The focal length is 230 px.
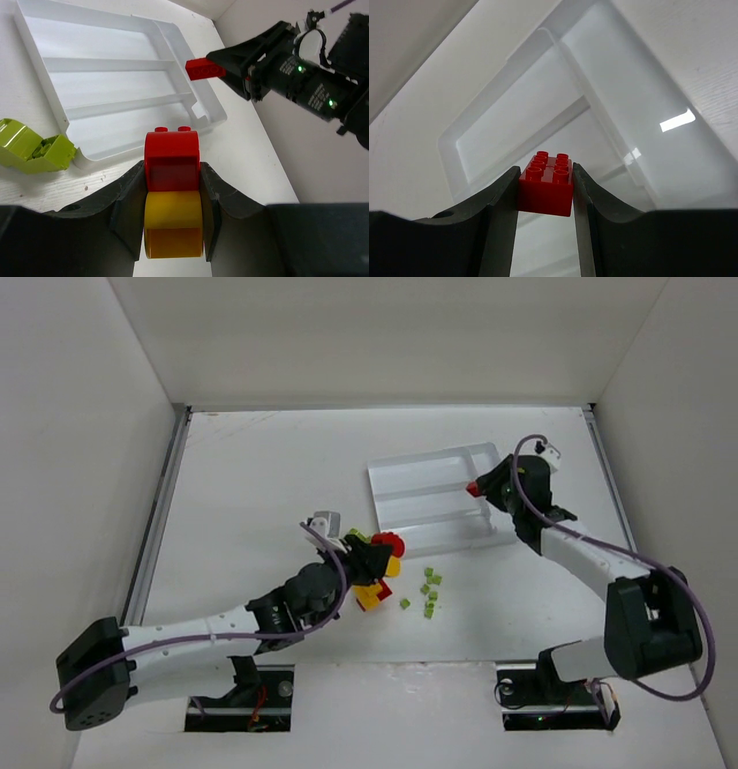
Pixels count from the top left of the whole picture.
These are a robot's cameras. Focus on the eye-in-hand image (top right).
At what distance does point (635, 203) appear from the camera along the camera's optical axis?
0.753 ft

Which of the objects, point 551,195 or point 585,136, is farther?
point 585,136

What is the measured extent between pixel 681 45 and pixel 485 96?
25.0 centimetres

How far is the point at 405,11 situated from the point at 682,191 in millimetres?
494

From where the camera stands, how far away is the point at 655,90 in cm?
22.6

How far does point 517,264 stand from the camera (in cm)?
31.4

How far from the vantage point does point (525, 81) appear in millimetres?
318

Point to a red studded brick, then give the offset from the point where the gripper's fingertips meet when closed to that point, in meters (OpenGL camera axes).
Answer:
(547, 185), offset (0.001, -0.006, 0.022)

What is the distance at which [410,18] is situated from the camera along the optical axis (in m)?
0.401

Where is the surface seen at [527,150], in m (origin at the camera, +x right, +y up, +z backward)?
(-0.037, -0.014, -0.308)

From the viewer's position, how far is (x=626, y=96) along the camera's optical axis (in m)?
0.242

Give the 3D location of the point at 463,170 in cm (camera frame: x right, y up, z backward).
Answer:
(-15.5, -5.1, -38.7)

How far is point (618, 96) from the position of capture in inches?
9.70

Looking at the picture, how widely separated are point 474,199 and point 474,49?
36.6 centimetres

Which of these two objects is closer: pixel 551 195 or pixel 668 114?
pixel 551 195

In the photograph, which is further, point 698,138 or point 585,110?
point 585,110

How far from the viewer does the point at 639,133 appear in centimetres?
23.2

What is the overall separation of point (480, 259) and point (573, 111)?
0.223m
